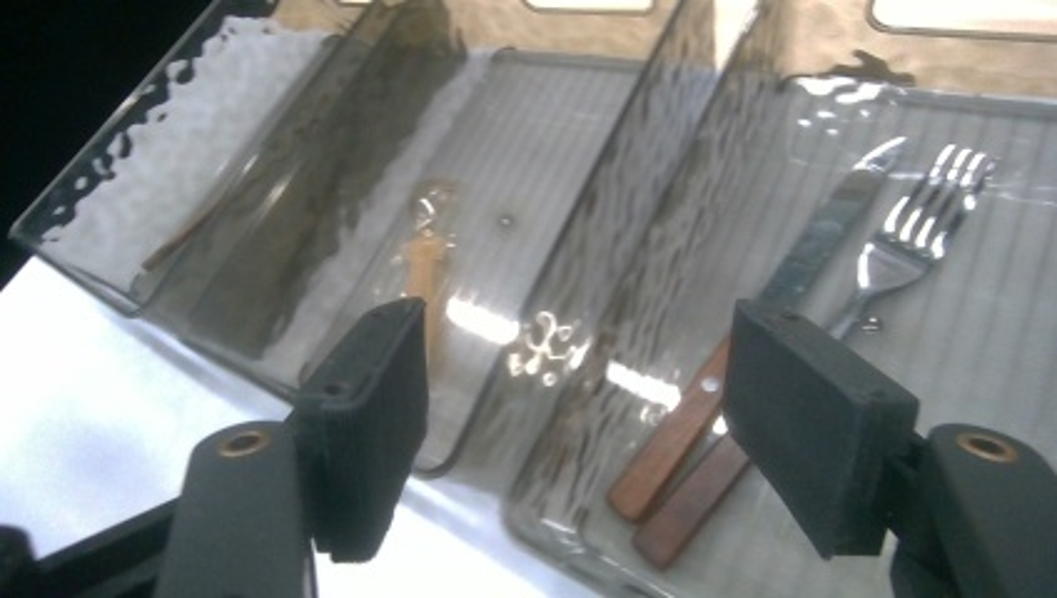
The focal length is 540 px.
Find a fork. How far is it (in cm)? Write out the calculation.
Position in the image: (903, 247)
Edges: (884, 222), (932, 264)
Size in the image = sqrt((932 - 884)^2 + (264 - 222)^2) = 64 px
Actual size ≈ 2.6 cm
Depth = focal length * actual size / size in the image = 540 * 2.6 / 64 = 21.9 cm
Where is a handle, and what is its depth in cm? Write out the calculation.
Position in the image: (636, 489)
Edges: (665, 419), (697, 443)
Size in the image = sqrt((697 - 665)^2 + (443 - 419)^2) = 40 px
Actual size ≈ 1.5 cm
Depth = focal length * actual size / size in the image = 540 * 1.5 / 40 = 20.2 cm
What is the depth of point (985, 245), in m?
0.22
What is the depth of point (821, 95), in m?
0.27
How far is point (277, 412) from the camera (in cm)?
29.5
